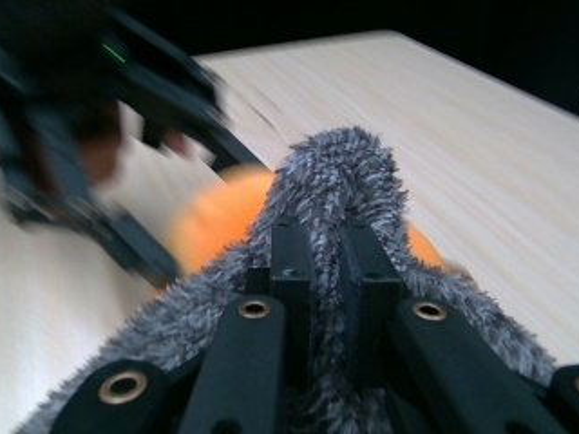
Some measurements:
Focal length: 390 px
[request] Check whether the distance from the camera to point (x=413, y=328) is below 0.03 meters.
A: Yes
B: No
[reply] B
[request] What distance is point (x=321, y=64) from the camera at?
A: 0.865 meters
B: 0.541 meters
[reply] B
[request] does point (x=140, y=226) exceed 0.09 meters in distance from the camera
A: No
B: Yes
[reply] B
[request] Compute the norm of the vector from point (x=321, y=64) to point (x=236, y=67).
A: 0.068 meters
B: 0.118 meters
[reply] B
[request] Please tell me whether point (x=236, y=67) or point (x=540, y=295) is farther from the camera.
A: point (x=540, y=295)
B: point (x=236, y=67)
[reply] B
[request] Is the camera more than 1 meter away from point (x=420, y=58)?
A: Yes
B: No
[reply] B
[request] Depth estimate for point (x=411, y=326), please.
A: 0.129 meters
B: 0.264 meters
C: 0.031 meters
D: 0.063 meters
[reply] D
